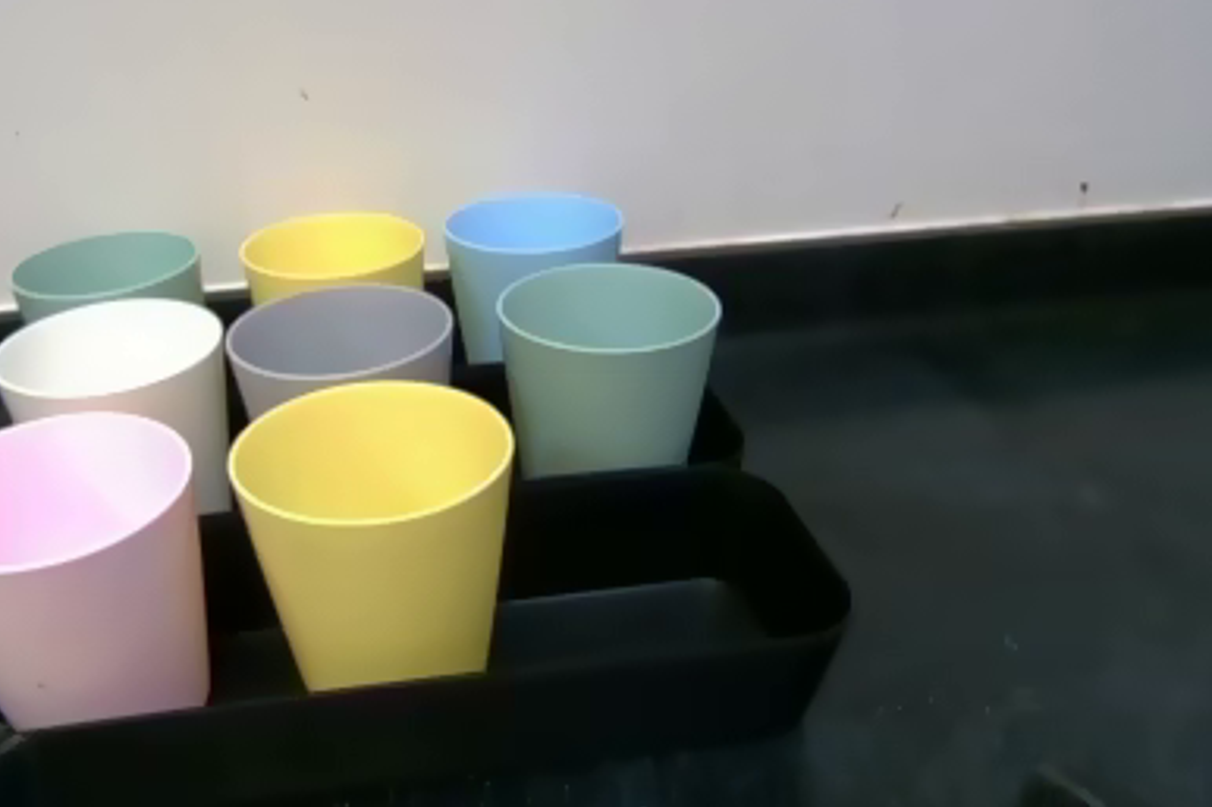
If I nudge the yellow cup at (375, 460) away from the pink cup at (45, 519), which way does it travel in the photo, left or right?
a) left b) right
-> b
Starting a slow upward pan at the bottom of the picture, which would a viewer see before the other: the white cup at (124, 356) or the pink cup at (45, 519)?
a) the white cup b) the pink cup
-> b
To swap the yellow cup at (375, 460) and the white cup at (124, 356), which way should someone at the camera slide the yellow cup at (375, 460), left or right?
a) left b) right
-> a
In the picture, is moving to the pink cup at (45, 519) from the centre a move away from or towards the right edge?
a) towards b) away from
-> b
Turning the camera which way, right or left, would fail to move the white cup at (124, 356) toward the centre of the frame?
a) left b) right
-> b
With y measured upward from the image's bottom edge, which of the pink cup at (45, 519) or the white cup at (124, 356) comes first when sorting by y ascending?
a) the pink cup b) the white cup
-> a
